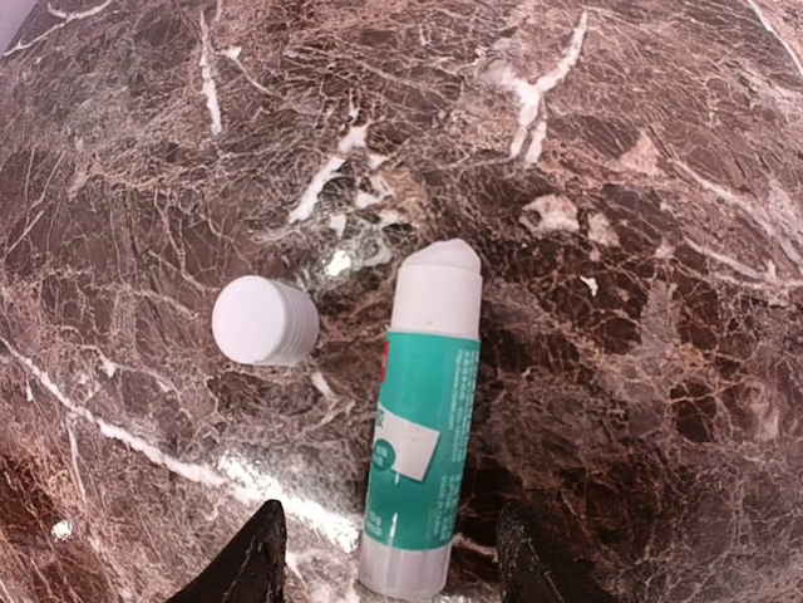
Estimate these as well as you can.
Prompt: How far should the white-and-teal plastic glue stick seen at (433,336) move left/right, up/down and forward/back, in the camera's frame, to reach where the teal-green label seen at (430,369) is? (in metres) Positive means right and up and forward.
Response: [-0.001, -0.007, -0.001]

Prompt: Is the teal-green label narrow enough for the robot's fingers, which open to 0.01 meters?
Response: no

